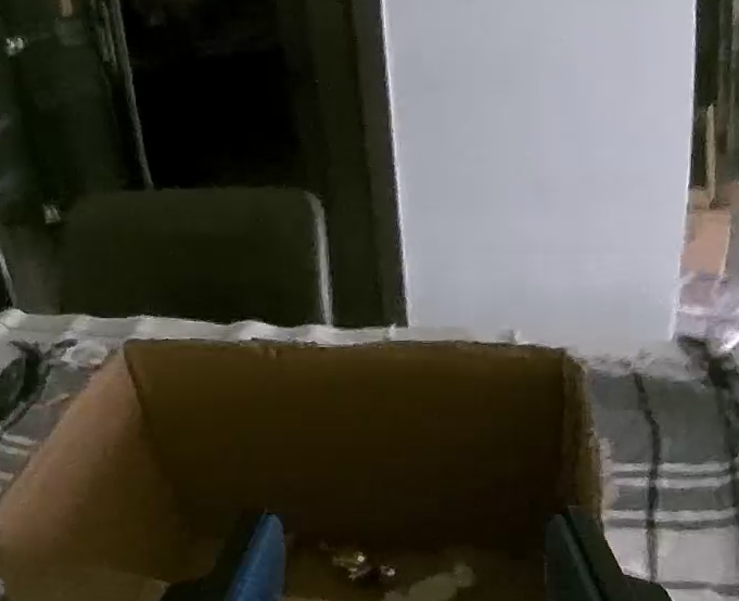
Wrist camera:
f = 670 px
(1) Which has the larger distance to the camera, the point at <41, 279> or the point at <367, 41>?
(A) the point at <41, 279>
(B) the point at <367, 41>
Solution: (A) the point at <41, 279>
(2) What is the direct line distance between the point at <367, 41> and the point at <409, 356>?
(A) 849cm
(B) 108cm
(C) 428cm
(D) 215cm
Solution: (B) 108cm
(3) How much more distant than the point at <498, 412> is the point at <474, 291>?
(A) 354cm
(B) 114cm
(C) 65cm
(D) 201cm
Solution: (B) 114cm
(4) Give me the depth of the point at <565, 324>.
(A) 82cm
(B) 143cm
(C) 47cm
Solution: (B) 143cm
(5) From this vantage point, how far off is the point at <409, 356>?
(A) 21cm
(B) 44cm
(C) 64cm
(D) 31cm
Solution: (D) 31cm
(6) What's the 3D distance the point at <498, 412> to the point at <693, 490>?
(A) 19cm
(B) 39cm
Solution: (A) 19cm
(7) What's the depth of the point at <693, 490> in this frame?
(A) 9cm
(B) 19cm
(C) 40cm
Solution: (C) 40cm
